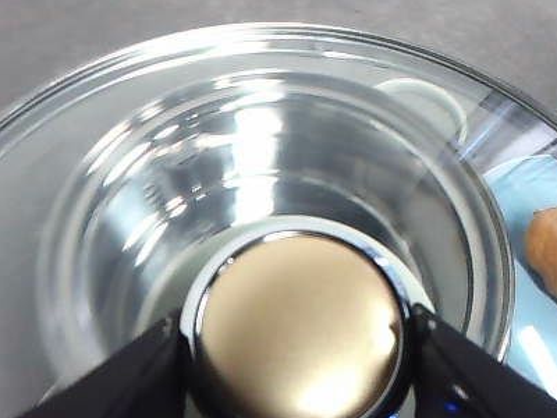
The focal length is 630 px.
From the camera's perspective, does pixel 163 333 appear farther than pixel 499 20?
No

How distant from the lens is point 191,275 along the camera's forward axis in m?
0.131

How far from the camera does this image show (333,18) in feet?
1.975

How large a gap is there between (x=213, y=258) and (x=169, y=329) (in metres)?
0.016

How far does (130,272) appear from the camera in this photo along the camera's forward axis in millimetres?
186

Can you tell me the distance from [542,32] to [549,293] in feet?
0.918

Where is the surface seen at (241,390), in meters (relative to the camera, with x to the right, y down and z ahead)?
(-0.006, 0.030, 0.106)

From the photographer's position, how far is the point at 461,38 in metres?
0.595

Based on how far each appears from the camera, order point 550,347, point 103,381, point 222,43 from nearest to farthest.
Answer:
point 103,381, point 222,43, point 550,347

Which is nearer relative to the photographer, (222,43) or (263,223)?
(263,223)

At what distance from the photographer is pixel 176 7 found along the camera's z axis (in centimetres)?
60.2

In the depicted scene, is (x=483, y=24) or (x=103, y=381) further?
(x=483, y=24)

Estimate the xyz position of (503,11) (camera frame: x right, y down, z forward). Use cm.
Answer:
(22.1, -19.4, 61.5)

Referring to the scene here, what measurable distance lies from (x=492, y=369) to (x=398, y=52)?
0.371 ft

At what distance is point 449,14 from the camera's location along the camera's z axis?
2.004 feet

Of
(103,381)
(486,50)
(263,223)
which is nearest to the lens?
(103,381)

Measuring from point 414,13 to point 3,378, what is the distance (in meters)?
0.472

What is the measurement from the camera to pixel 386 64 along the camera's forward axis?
18.7 centimetres

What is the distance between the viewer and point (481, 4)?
0.619 m

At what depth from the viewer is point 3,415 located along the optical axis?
40.8cm

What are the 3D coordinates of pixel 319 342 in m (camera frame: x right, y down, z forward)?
(0.007, 0.023, 0.109)

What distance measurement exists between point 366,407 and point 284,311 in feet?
0.069

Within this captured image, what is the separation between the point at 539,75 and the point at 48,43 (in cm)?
44.9
